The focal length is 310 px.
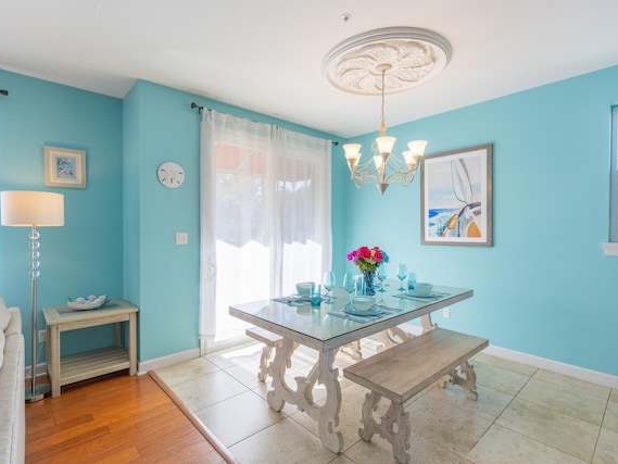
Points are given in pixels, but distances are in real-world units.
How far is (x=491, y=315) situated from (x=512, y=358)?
1.33 ft

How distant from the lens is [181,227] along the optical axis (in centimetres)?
289

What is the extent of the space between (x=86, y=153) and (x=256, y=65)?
1772 mm

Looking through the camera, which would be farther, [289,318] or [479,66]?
[479,66]

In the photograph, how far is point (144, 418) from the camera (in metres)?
2.06

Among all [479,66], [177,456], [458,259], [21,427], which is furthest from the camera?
[458,259]

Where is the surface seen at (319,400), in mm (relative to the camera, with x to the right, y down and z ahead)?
(77, 1231, 2295)

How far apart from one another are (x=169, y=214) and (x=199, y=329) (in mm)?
1132

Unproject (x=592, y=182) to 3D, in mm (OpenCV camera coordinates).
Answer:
(2282, -402, 2576)

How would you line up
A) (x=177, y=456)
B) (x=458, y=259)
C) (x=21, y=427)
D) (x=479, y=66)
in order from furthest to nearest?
(x=458, y=259) → (x=479, y=66) → (x=177, y=456) → (x=21, y=427)

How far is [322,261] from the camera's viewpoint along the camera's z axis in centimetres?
407

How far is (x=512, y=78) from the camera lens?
2680mm

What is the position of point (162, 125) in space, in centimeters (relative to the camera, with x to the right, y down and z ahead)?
(-131, -95, 277)

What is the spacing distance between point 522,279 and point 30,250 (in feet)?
14.1

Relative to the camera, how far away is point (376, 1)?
174 cm

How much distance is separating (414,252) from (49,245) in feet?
11.9

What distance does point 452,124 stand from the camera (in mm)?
3393

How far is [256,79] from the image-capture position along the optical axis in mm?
2668

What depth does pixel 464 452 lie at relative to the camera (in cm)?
177

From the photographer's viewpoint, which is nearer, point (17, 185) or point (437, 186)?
point (17, 185)

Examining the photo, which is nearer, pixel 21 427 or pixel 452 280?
pixel 21 427

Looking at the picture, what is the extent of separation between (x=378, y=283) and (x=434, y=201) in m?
1.43

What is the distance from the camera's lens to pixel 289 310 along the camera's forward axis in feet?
6.71
